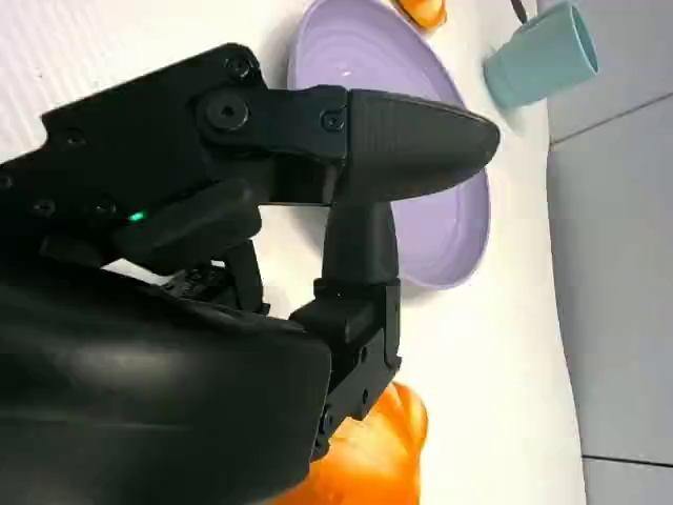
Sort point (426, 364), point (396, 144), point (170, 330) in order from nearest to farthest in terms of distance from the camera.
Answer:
point (170, 330) < point (396, 144) < point (426, 364)

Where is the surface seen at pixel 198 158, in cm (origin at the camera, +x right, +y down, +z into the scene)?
(-2.1, -1.5, 6.3)

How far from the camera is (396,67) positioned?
0.292 m

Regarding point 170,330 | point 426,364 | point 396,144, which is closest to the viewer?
point 170,330

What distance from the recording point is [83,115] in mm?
62

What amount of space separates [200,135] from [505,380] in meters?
0.325

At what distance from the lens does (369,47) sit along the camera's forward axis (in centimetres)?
27.7

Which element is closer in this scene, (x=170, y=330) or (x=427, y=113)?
(x=170, y=330)

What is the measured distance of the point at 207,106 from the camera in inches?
2.52

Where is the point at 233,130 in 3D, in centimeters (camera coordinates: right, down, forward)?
(-1.6, -2.0, 6.5)

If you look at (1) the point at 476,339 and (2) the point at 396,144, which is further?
(1) the point at 476,339

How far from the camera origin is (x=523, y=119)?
47.3cm

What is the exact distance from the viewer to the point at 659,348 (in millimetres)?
382

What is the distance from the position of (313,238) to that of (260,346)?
6.20 inches

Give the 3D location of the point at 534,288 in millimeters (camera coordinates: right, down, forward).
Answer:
(192, 31, 398)

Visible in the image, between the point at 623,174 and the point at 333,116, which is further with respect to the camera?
the point at 623,174

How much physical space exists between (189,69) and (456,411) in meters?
0.266

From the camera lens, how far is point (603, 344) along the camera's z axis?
0.422 metres

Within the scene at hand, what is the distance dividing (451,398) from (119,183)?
25.7 cm

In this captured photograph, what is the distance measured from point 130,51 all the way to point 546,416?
40.2cm

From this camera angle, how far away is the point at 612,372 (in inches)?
16.07

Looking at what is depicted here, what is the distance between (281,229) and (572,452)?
1.196 ft

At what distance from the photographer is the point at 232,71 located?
69 mm
